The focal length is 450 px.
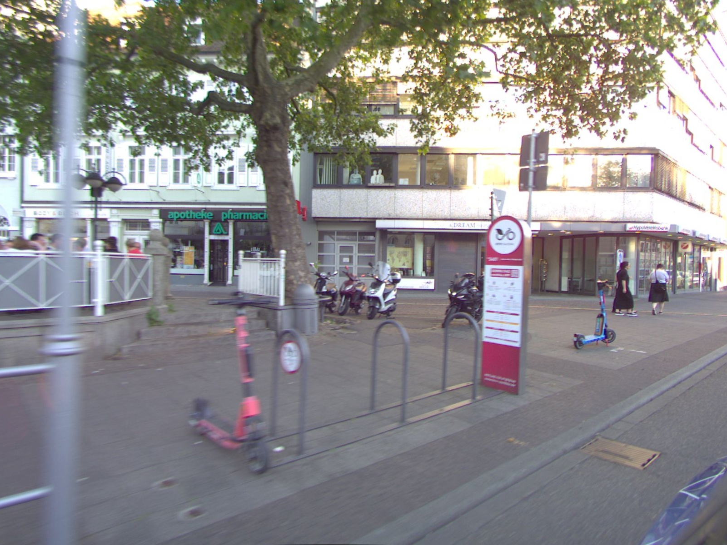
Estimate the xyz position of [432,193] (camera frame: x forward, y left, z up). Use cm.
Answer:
(2190, -330, 367)

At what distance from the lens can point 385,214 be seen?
21.9 m

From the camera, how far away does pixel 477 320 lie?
16.7 feet

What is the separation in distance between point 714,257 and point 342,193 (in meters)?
27.8

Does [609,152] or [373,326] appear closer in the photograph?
[373,326]

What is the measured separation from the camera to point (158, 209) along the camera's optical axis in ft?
73.9

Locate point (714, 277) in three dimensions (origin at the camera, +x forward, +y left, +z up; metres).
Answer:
(33.74, -24.68, -0.35)

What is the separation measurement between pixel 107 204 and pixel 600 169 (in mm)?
24229

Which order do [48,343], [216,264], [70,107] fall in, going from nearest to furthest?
[70,107], [48,343], [216,264]

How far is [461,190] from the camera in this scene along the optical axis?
21870 millimetres

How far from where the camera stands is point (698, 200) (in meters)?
27.3

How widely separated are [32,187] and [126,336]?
22.2 meters

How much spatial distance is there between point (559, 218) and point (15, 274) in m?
21.7

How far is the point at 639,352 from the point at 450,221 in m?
13.5

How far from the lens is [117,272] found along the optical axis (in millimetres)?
6351

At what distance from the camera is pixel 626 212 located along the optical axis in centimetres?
2182

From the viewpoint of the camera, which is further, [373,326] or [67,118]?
[373,326]

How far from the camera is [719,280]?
34291 millimetres

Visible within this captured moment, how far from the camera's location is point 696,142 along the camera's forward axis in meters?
26.6

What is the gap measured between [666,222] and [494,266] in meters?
19.5

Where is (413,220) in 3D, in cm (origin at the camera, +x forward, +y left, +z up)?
(2129, -231, 236)

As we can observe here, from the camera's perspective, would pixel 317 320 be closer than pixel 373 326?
Yes

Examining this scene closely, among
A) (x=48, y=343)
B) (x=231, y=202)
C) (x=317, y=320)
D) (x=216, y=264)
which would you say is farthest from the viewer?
(x=216, y=264)
